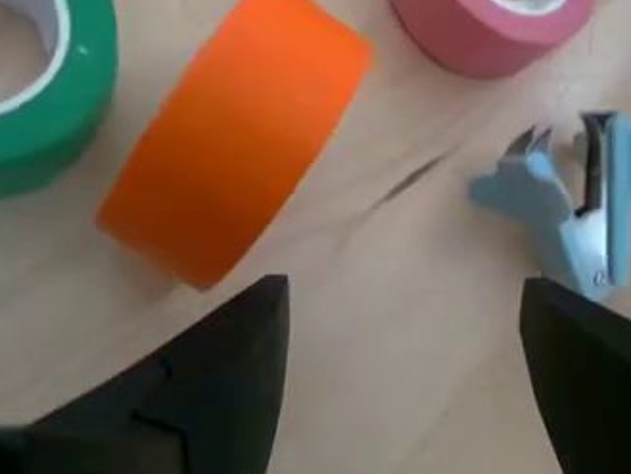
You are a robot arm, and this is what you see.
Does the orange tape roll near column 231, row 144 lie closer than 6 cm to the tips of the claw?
yes
